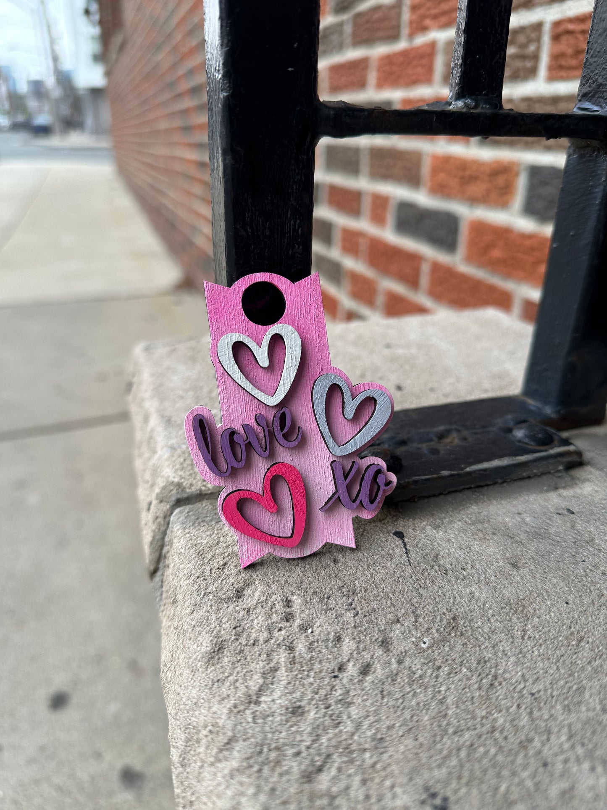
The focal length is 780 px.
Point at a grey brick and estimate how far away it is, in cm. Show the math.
Pixel: (428, 225)
Edges: (397, 213), (457, 236)
Apparent size = sqrt((457 - 397)^2 + (236 - 213)^2) = 64 px
True size ≈ 8.5 cm
Depth = focal length * true size / apparent size = 780 * 8.5 / 64 = 103.6 cm
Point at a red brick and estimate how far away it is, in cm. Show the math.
Pixel: (474, 179)
Edges: (430, 174), (516, 185)
Apparent size = sqrt((516 - 430)^2 + (185 - 174)^2) = 87 px
True size ≈ 10.2 cm
Depth = focal length * true size / apparent size = 780 * 10.2 / 87 = 91.4 cm
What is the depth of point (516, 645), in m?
0.446
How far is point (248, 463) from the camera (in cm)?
49.8
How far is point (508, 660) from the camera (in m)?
0.439
